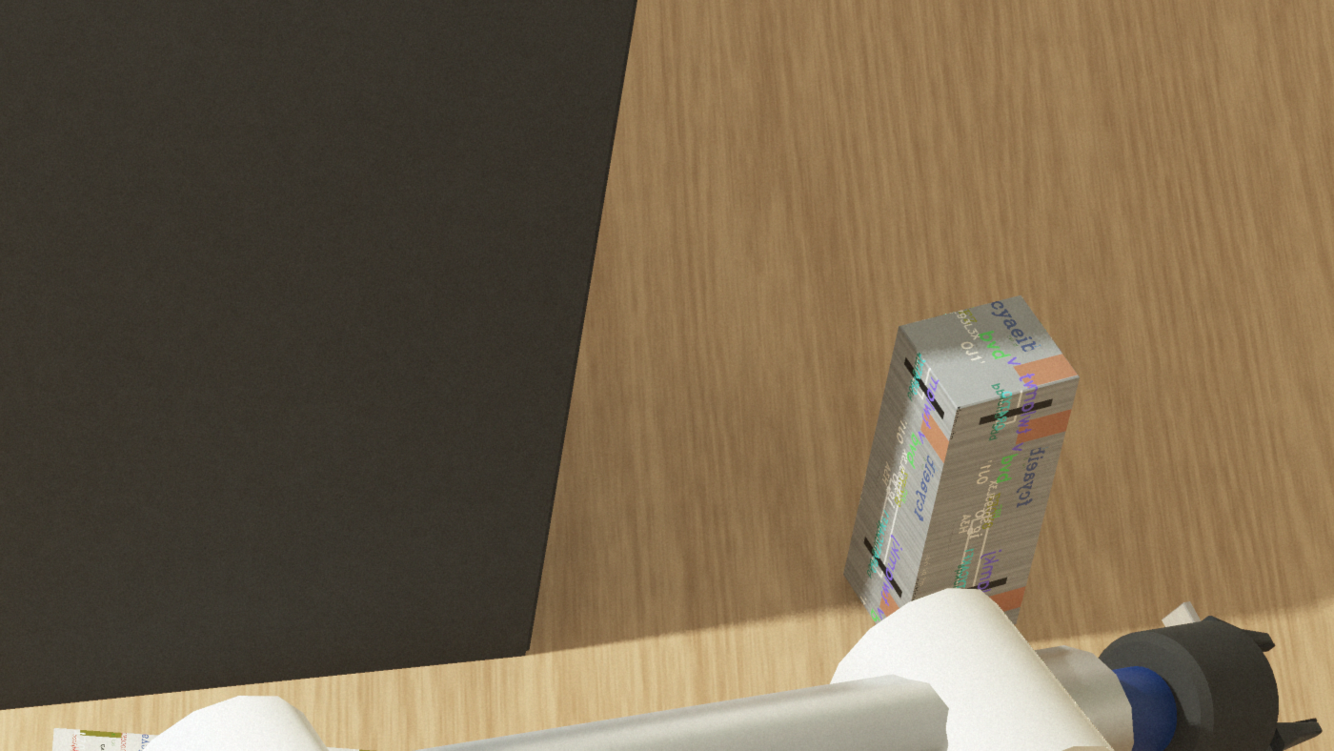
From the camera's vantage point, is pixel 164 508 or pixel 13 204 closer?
pixel 13 204

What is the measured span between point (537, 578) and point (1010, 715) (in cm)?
50.7

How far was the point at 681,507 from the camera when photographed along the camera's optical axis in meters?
2.92

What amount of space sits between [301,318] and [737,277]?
1.630 feet

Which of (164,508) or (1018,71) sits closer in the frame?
(164,508)

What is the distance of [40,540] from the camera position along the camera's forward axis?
8.758ft

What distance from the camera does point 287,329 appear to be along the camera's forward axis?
260.7 cm

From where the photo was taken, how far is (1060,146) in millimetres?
3167

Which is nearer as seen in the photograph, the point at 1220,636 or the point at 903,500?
the point at 1220,636

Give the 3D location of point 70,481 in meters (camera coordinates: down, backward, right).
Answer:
(0.052, -2.645, -0.291)

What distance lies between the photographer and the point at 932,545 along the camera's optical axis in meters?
2.80

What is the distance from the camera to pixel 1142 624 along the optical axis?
9.513 feet

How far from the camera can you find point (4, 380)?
258.4 cm

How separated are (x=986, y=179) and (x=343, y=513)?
579 mm

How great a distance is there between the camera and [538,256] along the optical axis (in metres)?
2.62

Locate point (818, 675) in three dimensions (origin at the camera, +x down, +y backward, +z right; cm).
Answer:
(15.7, -284.3, 7.9)

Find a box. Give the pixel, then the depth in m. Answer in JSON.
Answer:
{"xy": [961, 458], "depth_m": 2.760}

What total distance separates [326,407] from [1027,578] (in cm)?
42.4
